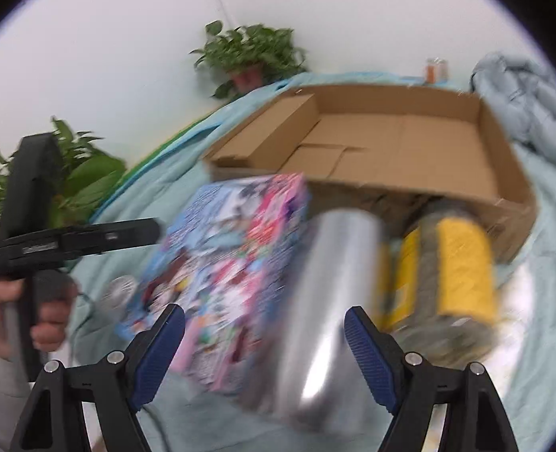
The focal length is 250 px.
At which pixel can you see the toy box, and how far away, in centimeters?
(230, 259), 16.7 centimeters

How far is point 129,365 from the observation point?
0.059m

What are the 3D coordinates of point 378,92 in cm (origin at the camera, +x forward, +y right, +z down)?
(42.5, 21.1, -28.0)

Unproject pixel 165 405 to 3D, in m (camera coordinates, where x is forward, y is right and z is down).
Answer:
(0.171, -0.107, 0.174)

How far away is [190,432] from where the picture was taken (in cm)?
14.9

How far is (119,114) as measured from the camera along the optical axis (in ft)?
2.122

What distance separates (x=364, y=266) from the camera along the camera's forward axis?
161 mm

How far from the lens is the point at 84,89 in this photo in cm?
50.3

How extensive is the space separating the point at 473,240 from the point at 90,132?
3.010 ft

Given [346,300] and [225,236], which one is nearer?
[346,300]

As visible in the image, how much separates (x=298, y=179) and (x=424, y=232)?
10.8cm

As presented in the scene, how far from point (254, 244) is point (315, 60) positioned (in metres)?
1.027

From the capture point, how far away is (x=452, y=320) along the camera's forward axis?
0.333 ft

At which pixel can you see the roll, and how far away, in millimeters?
[329,290], 151 millimeters

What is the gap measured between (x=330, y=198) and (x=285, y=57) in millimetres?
917

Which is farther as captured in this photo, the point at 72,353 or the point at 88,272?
the point at 88,272

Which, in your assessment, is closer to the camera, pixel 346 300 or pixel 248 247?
pixel 346 300

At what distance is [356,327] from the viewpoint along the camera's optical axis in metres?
0.095

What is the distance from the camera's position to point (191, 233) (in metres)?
0.203
